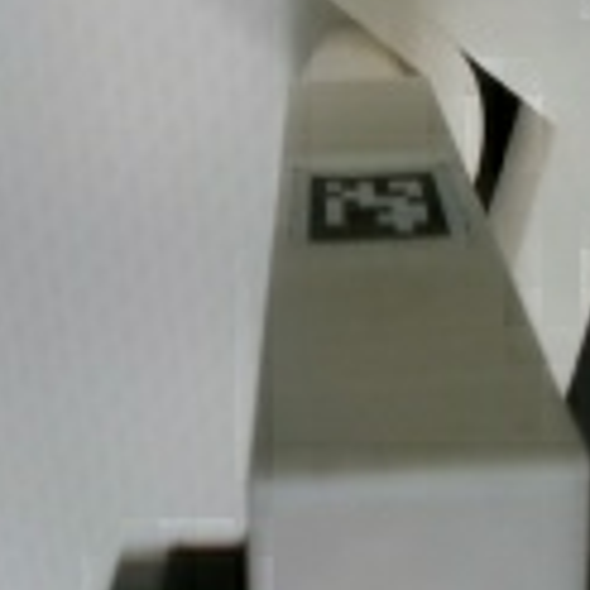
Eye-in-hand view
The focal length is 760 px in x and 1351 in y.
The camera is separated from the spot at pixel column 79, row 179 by 21 centimeters.
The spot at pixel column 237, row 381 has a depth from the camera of 22 centimeters.
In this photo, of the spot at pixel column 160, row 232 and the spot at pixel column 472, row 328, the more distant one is the spot at pixel column 160, row 232.
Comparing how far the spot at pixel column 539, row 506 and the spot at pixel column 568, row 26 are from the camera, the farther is the spot at pixel column 568, row 26.
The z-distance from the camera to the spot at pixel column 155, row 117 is 20 centimeters.
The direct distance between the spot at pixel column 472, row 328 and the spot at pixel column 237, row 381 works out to 14 centimeters.
